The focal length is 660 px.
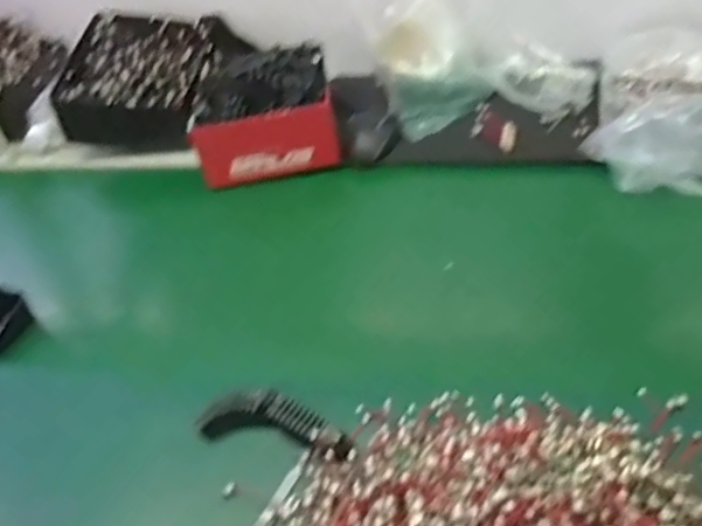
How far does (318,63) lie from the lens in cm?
103.1

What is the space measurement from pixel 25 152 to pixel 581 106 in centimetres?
88.8

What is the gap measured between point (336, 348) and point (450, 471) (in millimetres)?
556

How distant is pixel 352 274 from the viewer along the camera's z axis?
1002 mm

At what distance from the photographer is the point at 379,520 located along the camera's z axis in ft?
1.604

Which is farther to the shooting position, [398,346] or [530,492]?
[398,346]

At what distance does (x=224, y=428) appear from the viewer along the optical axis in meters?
0.615

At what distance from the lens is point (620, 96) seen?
93.0 cm

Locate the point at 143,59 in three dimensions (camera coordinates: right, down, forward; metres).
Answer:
(-0.326, -0.323, 1.108)

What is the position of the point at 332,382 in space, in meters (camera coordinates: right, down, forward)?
(-0.026, 0.185, 1.022)

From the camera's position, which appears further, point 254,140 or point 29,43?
point 29,43

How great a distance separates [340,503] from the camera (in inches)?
20.61

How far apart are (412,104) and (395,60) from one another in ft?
0.245

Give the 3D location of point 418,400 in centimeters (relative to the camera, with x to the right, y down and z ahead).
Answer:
(10.8, 21.7, 103.2)

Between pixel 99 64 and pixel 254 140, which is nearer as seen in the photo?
pixel 254 140

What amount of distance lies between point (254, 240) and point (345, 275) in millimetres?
142

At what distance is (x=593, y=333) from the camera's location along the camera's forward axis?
95.2 cm

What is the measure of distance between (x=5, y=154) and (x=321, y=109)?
56.4cm

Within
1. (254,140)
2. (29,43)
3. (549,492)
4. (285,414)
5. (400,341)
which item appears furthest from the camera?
(29,43)

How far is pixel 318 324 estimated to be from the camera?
3.338 feet

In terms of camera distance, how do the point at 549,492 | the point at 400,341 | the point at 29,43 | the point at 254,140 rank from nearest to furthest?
the point at 549,492 → the point at 254,140 → the point at 400,341 → the point at 29,43

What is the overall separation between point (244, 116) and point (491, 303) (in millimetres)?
441

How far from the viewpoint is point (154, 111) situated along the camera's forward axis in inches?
41.41
